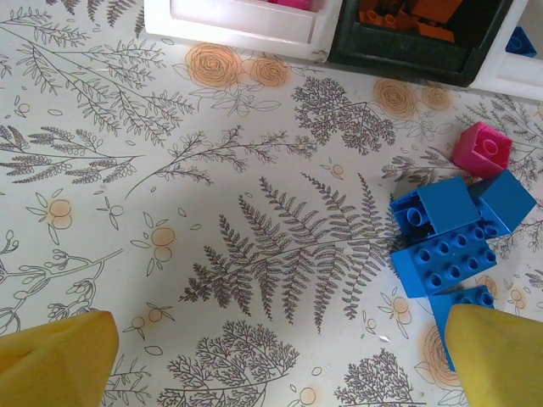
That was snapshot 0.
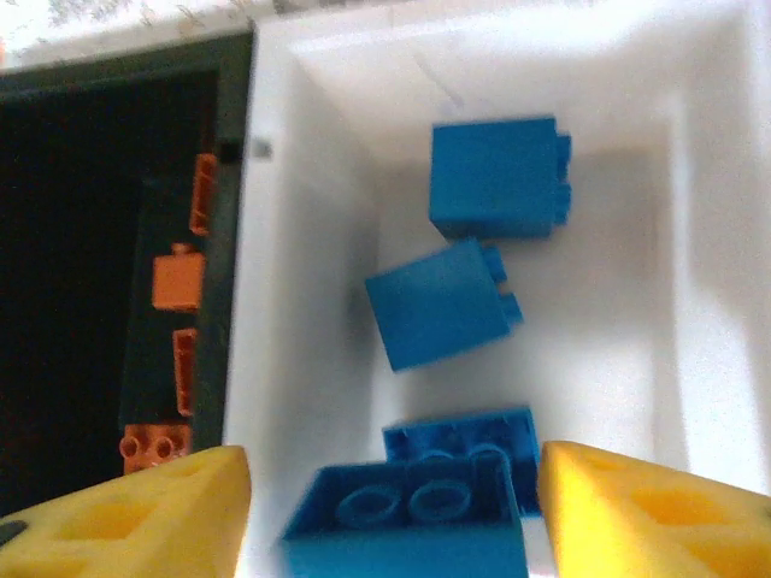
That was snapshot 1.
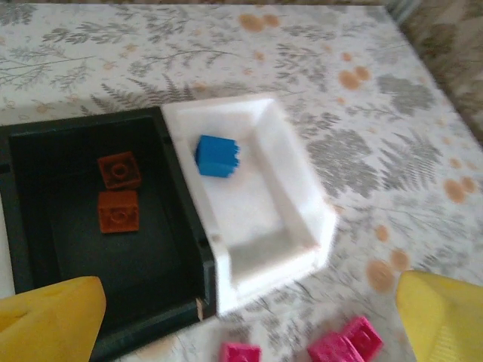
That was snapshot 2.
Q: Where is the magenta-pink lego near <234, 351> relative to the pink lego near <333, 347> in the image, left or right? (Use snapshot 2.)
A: left
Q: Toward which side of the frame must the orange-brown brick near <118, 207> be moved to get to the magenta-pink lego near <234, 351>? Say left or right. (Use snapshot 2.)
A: right
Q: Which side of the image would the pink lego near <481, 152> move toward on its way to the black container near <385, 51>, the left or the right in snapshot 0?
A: left
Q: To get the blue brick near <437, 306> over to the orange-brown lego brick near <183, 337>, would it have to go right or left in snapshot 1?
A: left
